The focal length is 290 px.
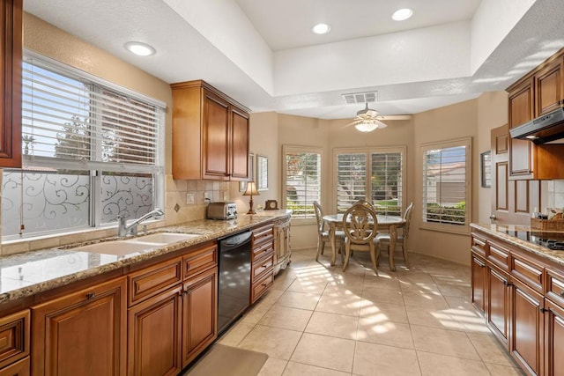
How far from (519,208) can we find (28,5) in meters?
4.28

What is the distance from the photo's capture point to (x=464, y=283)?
380 cm

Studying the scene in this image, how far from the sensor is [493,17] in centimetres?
210

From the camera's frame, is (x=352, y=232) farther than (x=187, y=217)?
Yes

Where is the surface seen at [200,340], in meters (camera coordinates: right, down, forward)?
(-0.60, 1.13, 2.10)

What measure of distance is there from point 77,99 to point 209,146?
1153 millimetres

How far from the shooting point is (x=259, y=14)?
8.40 ft

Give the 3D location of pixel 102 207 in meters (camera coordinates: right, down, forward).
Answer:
(-1.38, 0.15, 2.19)

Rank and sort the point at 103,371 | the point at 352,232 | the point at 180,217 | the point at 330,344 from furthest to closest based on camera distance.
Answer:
the point at 352,232 → the point at 180,217 → the point at 330,344 → the point at 103,371

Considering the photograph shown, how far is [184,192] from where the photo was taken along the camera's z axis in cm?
300

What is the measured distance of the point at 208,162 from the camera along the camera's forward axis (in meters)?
2.87

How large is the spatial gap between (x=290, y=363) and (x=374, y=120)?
3.20 m

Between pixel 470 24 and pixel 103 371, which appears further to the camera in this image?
pixel 470 24

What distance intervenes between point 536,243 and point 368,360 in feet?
4.57

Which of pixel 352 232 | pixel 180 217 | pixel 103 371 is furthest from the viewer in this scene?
pixel 352 232

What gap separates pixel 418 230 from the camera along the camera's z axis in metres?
5.40

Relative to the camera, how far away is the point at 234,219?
3275 millimetres

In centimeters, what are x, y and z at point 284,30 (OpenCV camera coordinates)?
(2, -155, 280)

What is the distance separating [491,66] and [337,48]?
1.37 metres

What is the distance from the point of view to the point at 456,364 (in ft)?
6.84

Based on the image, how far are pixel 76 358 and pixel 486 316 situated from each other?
2.99m

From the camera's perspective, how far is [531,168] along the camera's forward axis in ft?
8.00

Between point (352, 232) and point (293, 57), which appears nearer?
point (293, 57)
